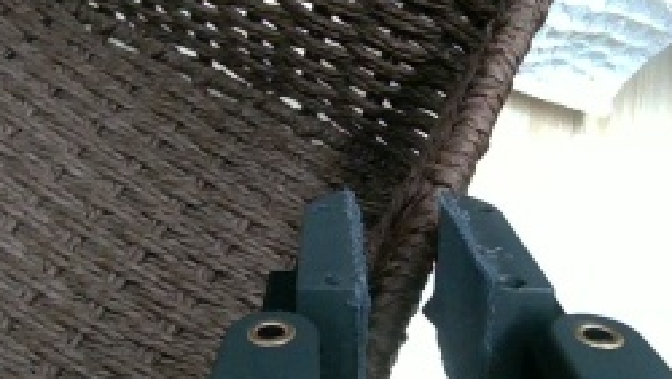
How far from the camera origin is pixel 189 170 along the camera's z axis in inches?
9.32

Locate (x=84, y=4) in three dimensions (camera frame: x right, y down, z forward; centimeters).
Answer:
(-11.2, -8.3, 26.3)

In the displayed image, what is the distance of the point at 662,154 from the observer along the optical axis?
0.958 feet

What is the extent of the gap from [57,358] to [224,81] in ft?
0.415

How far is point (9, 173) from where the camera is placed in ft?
0.744

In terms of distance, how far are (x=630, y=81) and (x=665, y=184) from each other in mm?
65

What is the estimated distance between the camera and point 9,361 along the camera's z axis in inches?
7.68

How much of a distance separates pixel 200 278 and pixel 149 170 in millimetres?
50

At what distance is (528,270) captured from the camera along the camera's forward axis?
0.076 meters

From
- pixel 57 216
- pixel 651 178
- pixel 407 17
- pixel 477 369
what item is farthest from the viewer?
pixel 651 178

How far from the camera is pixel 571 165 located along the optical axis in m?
0.280

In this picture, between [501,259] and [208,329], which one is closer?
[501,259]

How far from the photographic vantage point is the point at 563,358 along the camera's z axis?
0.064m

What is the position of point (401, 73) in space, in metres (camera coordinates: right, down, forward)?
(0.024, -0.041, 0.210)

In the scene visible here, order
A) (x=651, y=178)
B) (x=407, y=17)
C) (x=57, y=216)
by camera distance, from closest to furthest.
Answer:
(x=407, y=17) → (x=57, y=216) → (x=651, y=178)

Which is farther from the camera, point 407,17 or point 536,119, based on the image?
point 536,119

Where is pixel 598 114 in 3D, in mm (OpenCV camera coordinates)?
(135, -39, 298)

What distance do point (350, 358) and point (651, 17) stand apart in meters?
0.229

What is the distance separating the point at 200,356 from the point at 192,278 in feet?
0.096

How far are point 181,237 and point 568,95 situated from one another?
0.196m

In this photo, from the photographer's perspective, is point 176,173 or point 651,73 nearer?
point 176,173

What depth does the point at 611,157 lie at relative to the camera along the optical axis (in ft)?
0.938

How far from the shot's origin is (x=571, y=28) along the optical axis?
256 mm
